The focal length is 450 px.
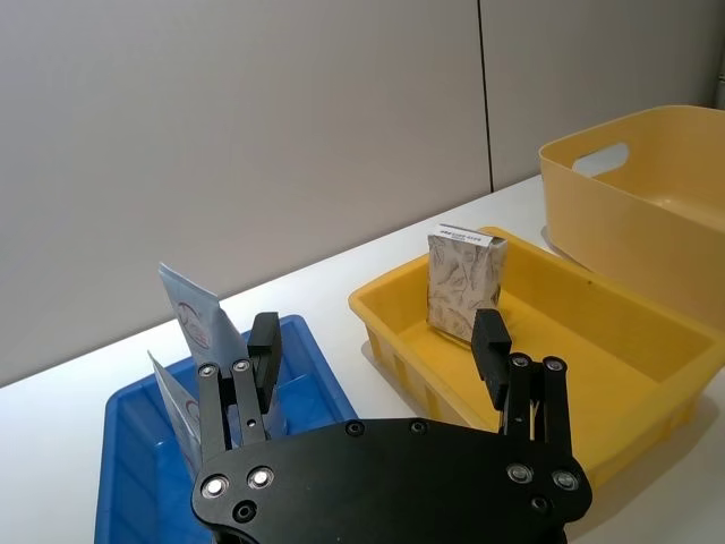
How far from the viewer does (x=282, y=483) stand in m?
0.11

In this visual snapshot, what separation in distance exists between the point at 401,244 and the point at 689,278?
35.4cm

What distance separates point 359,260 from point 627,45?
0.51 meters

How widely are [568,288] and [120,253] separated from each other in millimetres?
457

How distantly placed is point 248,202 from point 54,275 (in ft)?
0.72

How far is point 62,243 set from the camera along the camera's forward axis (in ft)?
1.49

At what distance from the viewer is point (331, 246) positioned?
2.026 feet

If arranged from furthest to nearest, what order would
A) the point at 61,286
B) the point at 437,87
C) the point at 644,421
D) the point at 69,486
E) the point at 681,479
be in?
the point at 437,87 → the point at 61,286 → the point at 69,486 → the point at 681,479 → the point at 644,421

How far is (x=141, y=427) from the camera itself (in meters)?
0.39

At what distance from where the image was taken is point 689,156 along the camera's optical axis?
0.49 metres

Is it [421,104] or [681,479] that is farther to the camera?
[421,104]

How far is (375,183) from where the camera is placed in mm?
606

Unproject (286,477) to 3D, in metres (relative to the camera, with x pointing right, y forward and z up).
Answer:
(-0.019, 0.112, -0.052)

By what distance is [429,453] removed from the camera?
0.12 m

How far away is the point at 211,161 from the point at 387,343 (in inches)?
11.44

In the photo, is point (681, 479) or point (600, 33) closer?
point (681, 479)

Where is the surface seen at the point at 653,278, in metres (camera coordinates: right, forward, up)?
(0.254, 0.384, -0.005)

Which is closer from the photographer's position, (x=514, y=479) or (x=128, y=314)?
(x=514, y=479)

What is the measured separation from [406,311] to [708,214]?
1.204 feet

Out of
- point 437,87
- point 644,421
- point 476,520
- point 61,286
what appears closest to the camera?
point 476,520

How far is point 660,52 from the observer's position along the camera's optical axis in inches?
27.17

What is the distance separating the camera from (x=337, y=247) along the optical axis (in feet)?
2.04

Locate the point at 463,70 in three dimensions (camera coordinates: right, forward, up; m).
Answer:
(0.134, 0.582, 0.265)
